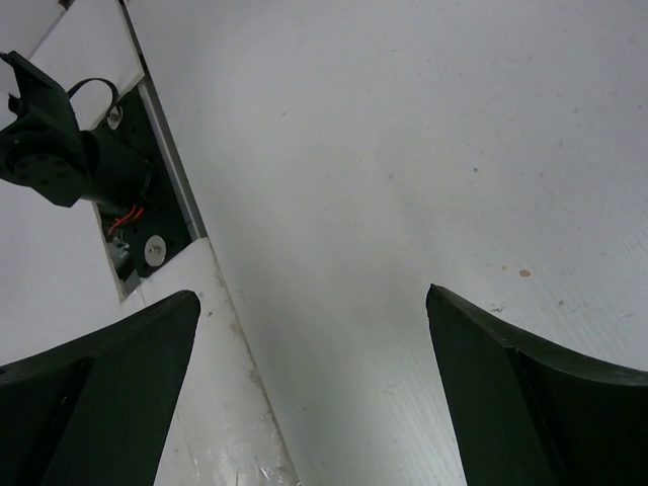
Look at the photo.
How far from the camera would you say point [235, 106] is?
A: 8.8 inches
B: 14.1 inches
Answer:
B
What is the depth value of point [230, 371]?
A: 7.8 inches
B: 12.9 inches
Answer:
B
Distance of point [376, 447] from the lens?
A: 5.9 inches
B: 10.4 inches
C: 18.3 inches
Answer:
B
Less than 4.8 inches between the lens and point [347, 402]?
A: No
B: Yes
Answer:
A
